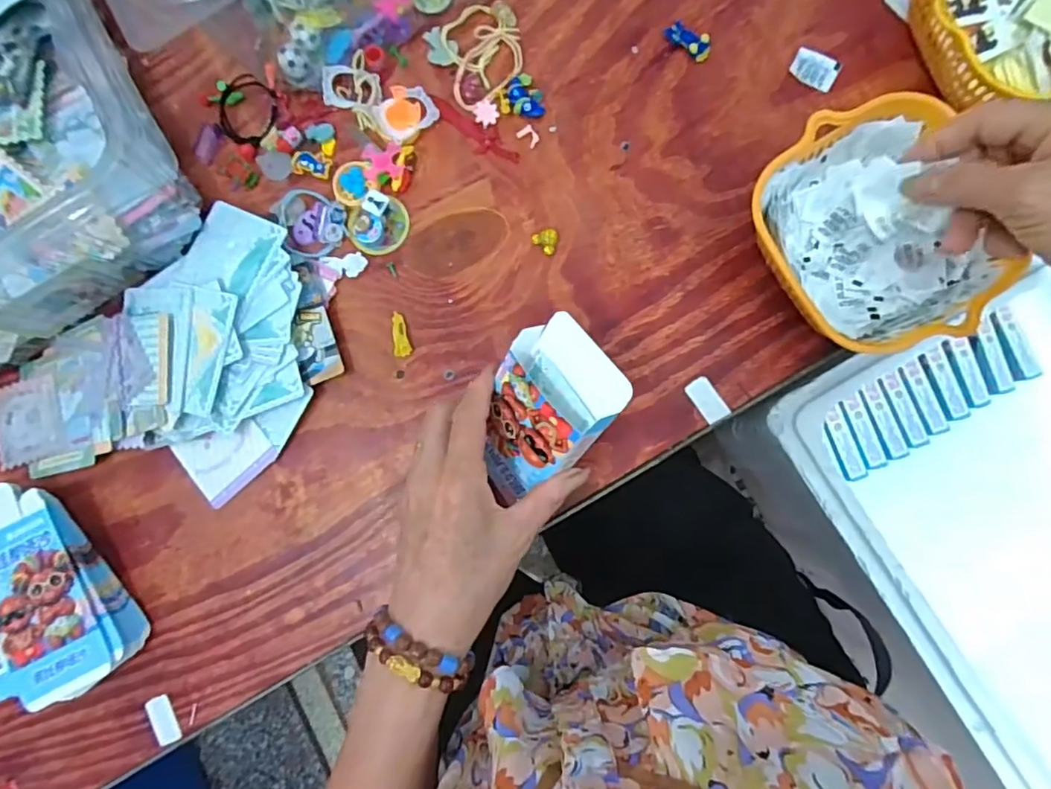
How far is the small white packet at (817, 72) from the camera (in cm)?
40.6
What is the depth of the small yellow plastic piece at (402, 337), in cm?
40.6
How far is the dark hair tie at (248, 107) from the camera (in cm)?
42.8
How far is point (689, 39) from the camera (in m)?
0.408
